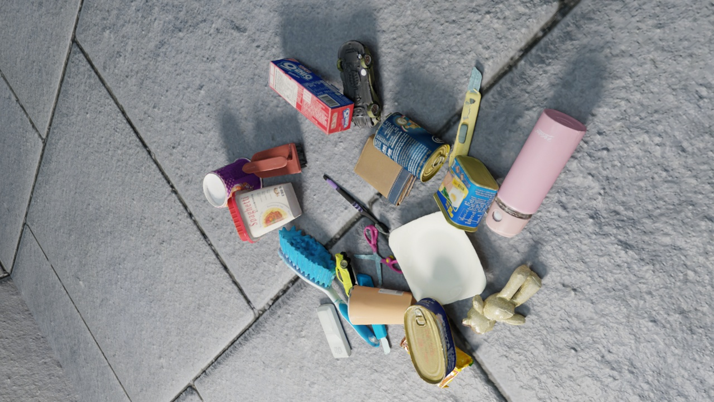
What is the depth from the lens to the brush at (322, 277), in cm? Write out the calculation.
Edges: (280, 247), (379, 343)
Physical size across the view ≈ 30.0 cm
Size in the image = √((379 - 280)² + (343 - 247)²) = 138 px
Focal length ≈ 510 px
Depth = focal length · physical size / size in the image = 510 · 30.0 / 138 = 110.9 cm
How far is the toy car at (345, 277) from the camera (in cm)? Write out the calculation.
Edges: (336, 253), (350, 296)
Physical size across the view ≈ 9.3 cm
Size in the image = √((350 - 336)² + (296 - 253)²) = 45 px
Depth = focal length · physical size / size in the image = 510 · 9.3 / 45 = 105.4 cm
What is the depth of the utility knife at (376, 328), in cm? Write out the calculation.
Edges: (362, 273), (388, 353)
Physical size across the view ≈ 17.5 cm
Size in the image = √((388 - 362)² + (353 - 273)²) = 84 px
Depth = focal length · physical size / size in the image = 510 · 17.5 / 84 = 106.2 cm
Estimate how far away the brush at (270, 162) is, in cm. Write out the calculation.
Edges: (242, 166), (305, 158)
Physical size across the view ≈ 13.6 cm
Size in the image = √((305 - 242)² + (166 - 158)²) = 64 px
Depth = focal length · physical size / size in the image = 510 · 13.6 / 64 = 108.4 cm
